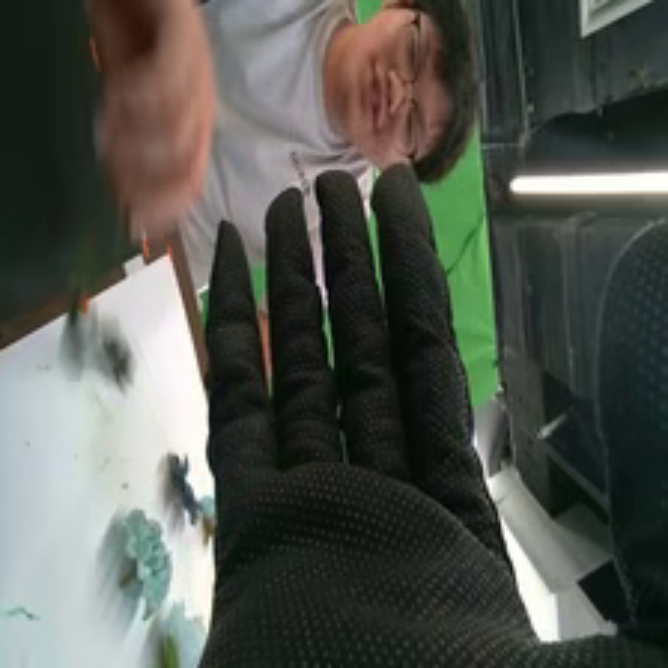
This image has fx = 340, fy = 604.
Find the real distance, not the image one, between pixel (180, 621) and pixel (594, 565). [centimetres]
My estimate is 331 centimetres.
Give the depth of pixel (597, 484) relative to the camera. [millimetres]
Estimated at 2381 millimetres.
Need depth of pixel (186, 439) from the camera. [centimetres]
Around 36 centimetres.
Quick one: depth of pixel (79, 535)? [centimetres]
20 centimetres.
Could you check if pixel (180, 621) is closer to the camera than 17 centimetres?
no
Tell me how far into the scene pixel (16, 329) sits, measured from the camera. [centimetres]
Estimated at 18 centimetres.
